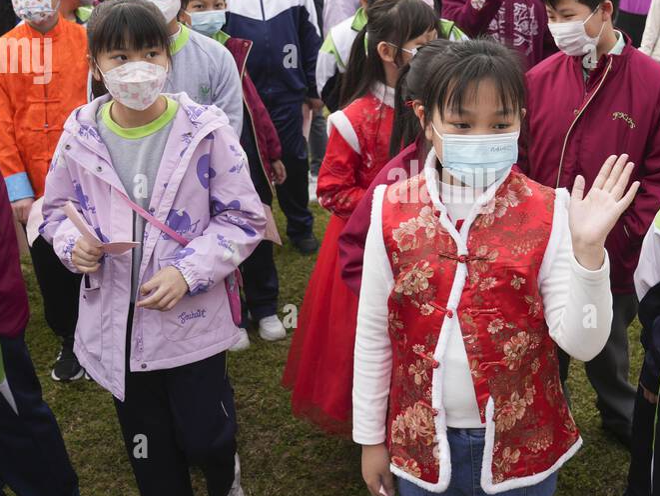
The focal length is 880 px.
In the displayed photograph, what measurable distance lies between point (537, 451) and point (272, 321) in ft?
9.33

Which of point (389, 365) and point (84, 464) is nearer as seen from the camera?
point (389, 365)

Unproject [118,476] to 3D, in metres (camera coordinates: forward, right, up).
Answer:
(3.81, -0.87, -0.95)

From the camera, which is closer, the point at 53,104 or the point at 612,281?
the point at 612,281

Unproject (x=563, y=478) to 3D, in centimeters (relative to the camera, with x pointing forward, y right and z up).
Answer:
(349, 94, -93)

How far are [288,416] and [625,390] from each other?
152cm

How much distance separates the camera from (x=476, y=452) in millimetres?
2086

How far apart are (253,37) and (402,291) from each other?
11.0ft

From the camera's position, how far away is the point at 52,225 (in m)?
2.93

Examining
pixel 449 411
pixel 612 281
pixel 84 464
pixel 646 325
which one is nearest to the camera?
pixel 449 411

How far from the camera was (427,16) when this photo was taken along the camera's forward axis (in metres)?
3.08

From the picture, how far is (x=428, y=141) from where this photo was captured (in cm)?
244

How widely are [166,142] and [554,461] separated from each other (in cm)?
155

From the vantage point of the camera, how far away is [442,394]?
207cm

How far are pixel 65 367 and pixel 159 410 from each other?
5.66 ft

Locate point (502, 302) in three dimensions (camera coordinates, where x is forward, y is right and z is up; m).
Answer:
(2.02, 0.40, -0.13)

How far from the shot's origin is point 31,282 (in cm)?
583

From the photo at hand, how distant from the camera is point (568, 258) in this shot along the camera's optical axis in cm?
202

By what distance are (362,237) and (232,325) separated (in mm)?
662

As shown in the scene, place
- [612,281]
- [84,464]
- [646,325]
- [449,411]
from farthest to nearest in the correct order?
[84,464], [612,281], [646,325], [449,411]

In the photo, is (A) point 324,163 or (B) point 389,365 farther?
(A) point 324,163

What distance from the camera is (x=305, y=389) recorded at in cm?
349

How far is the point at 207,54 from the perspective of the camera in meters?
3.92
